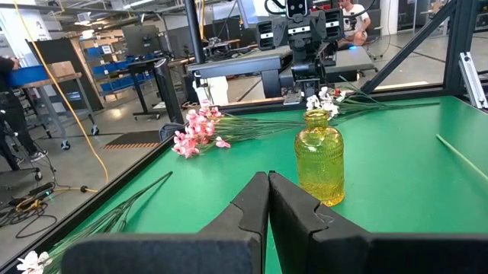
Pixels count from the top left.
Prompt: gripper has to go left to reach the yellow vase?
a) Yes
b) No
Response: b) No

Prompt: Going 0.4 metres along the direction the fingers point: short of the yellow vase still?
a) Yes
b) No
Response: b) No

